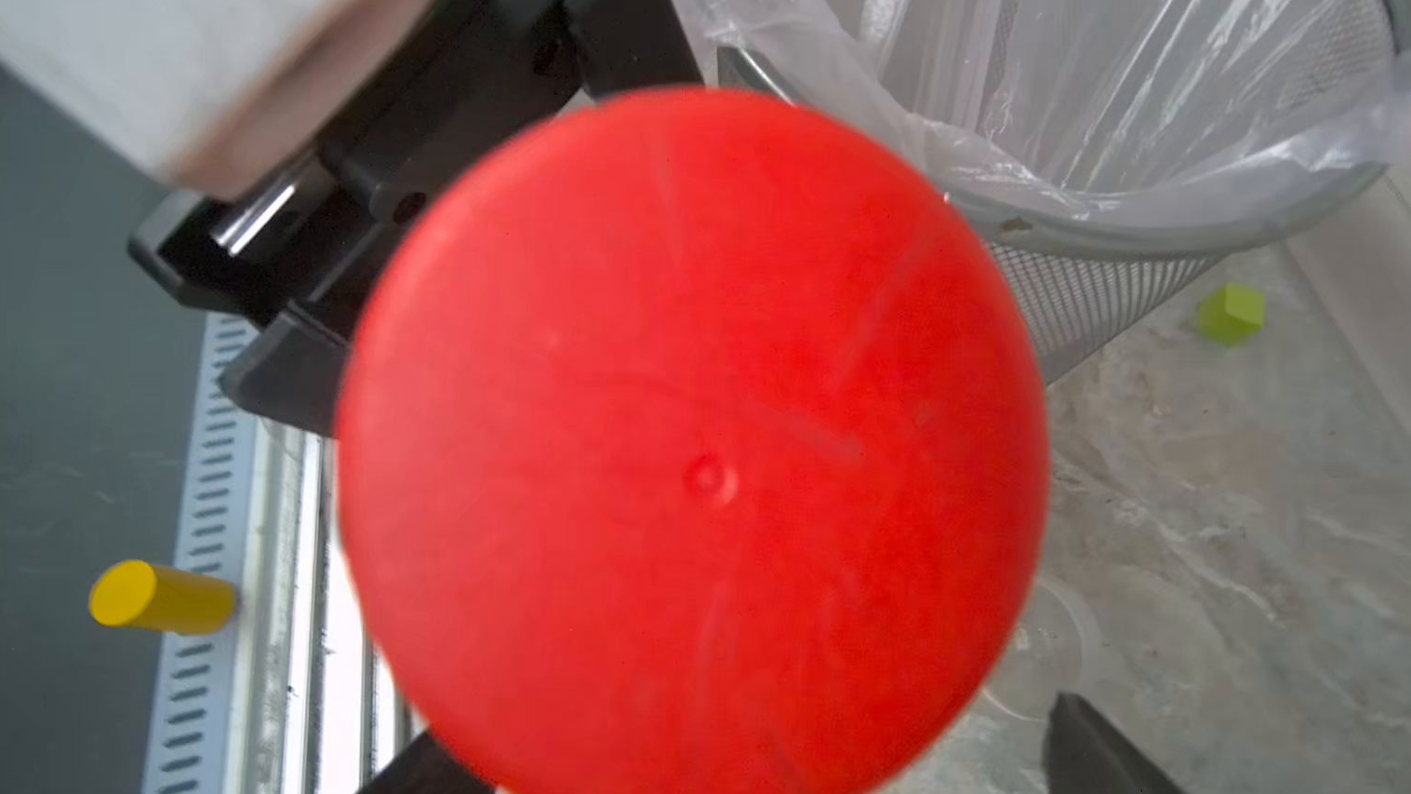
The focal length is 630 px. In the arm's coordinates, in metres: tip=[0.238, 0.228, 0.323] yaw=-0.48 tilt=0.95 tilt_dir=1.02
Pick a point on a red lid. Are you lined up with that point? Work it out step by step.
Red lid: at (695, 409)
Spot straight below the gripper: (761, 724)
Offset right in the picture ~ -0.012 m
Offset up in the picture ~ 0.022 m
Picture right, in the arm's axes = (cos(yaw), sin(yaw)) = (cos(-0.48), sin(-0.48)) = (0.887, -0.462)
Picture up, in the arm's axes = (-sin(yaw), cos(yaw)) = (0.462, 0.887)
Move = offset right * picture right + offset up * picture up = -0.012 * (0.887, -0.462) + 0.022 * (0.462, 0.887) = (0.000, 0.025) m
New position = tip + move = (0.238, 0.228) + (0.000, 0.025) = (0.238, 0.253) m
Distance to move = sqrt(0.000**2 + 0.025**2) = 0.025 m
Lined up (within 0.02 m)? 0.025 >= 0.02, so no
